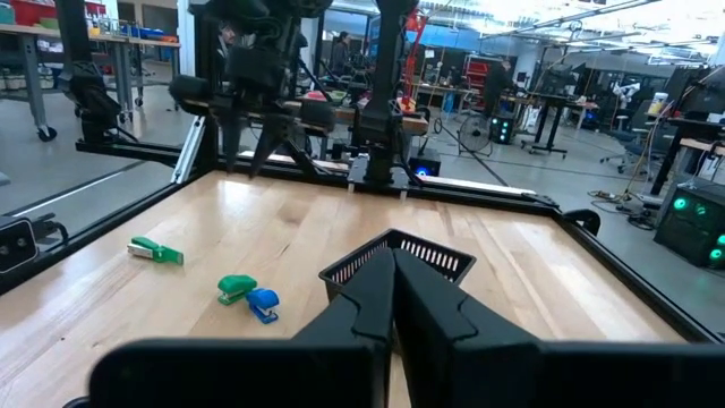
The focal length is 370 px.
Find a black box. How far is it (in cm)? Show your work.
Position in the image: (691, 231)
Edges: (689, 260), (695, 189)
Span in the image = sqrt((695 - 689)^2 + (260 - 189)^2) = 71 px
Actual span: about 51.0 cm
Distance = focal length * actual span / span in the image = 370 * 51.0 / 71 = 265.8 cm
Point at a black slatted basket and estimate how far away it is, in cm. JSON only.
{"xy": [449, 261], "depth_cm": 42.8}
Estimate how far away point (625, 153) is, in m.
4.410
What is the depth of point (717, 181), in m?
3.004
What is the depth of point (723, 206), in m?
2.400
